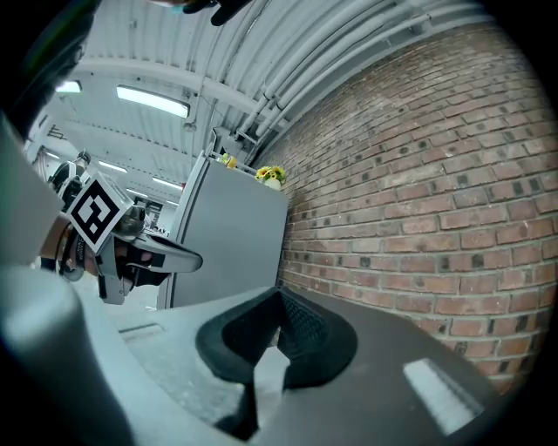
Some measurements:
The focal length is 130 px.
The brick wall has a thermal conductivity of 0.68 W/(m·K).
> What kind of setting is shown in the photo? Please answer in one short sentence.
The setting is an indoor industrial-style space with a white corrugated ceiling and bright strip lights.
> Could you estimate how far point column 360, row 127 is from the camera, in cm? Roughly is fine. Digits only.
56
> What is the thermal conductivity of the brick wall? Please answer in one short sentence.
The thermal conductivity of the brick wall is 0.68 W/(m·K).
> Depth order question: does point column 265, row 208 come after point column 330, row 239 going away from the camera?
yes
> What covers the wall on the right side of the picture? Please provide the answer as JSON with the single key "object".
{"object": "reddish-brown bricks"}
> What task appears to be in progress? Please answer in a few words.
Operating grippers; exact task unclear
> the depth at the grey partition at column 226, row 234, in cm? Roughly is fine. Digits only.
57
